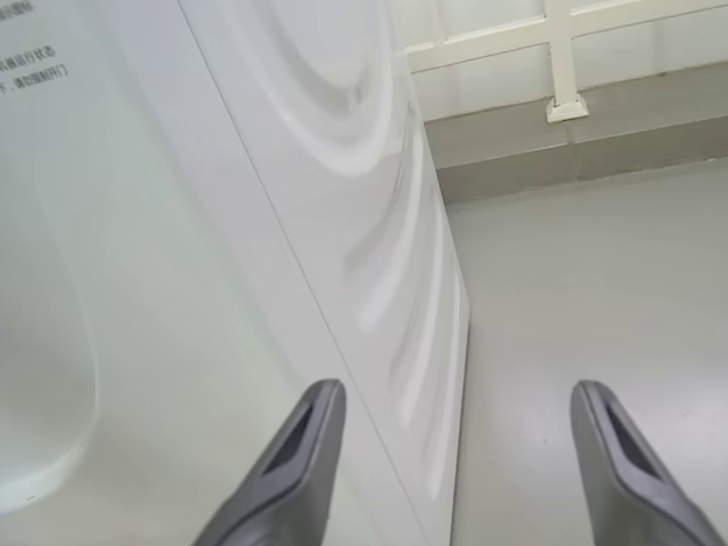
- Where along the depth axis is the point at (306, 192), counting from the camera, in centimetres?
- 34.1 centimetres
- Tell me the distance from the viewpoint to the point at (416, 266). (in centimetres)
- 55.3 centimetres
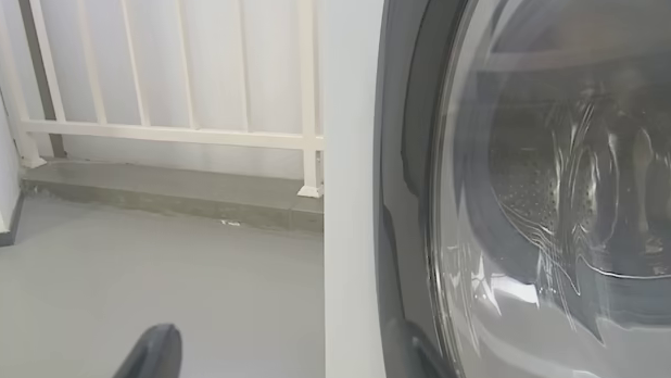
- Where along the depth axis is the white railing at pixel (172, 13), counting from the camera, in centimetres?
- 162.5 centimetres
- Tell me the distance from the viewpoint to the point at (407, 212). (in centimetres)
- 53.0 centimetres
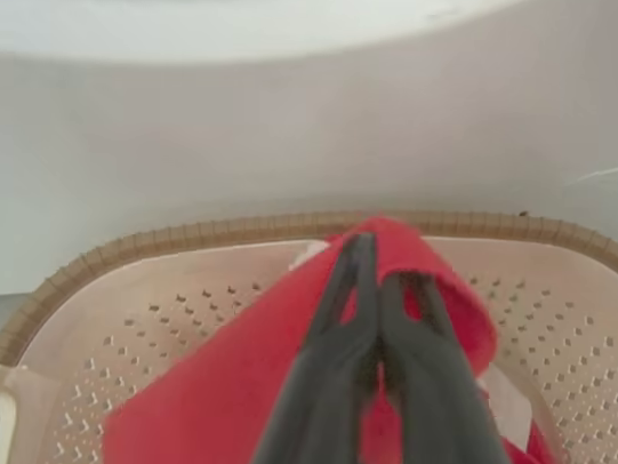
- Where along the depth axis is the point at (51, 213), counting from the camera, in centimetres?
- 31.9 centimetres
- Tell me the distance from the viewpoint to the point at (91, 31). (in centimetres)
- 20.9 centimetres
